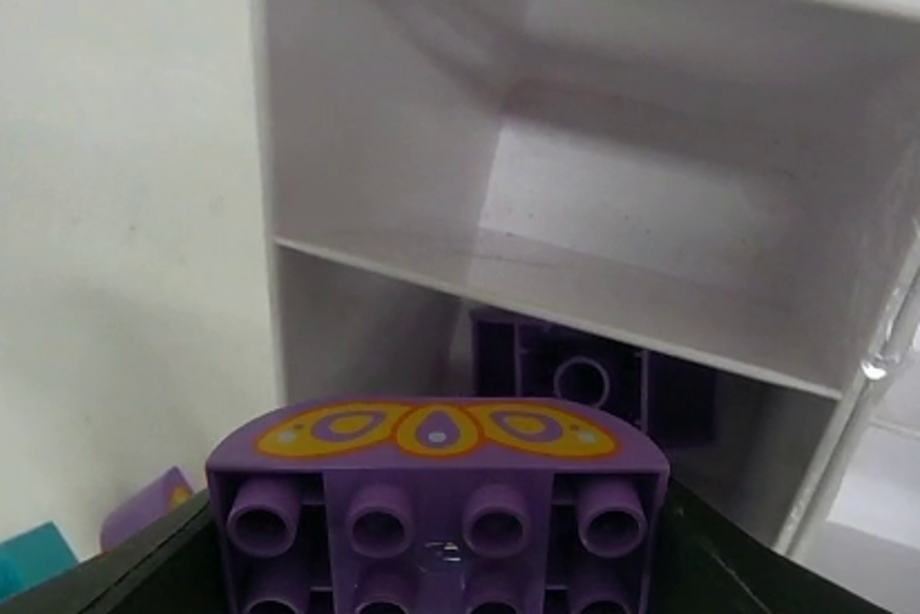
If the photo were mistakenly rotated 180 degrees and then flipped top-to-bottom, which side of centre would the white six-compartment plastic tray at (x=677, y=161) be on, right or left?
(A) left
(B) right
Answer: A
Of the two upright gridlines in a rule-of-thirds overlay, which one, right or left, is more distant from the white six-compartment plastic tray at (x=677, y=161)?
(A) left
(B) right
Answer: A
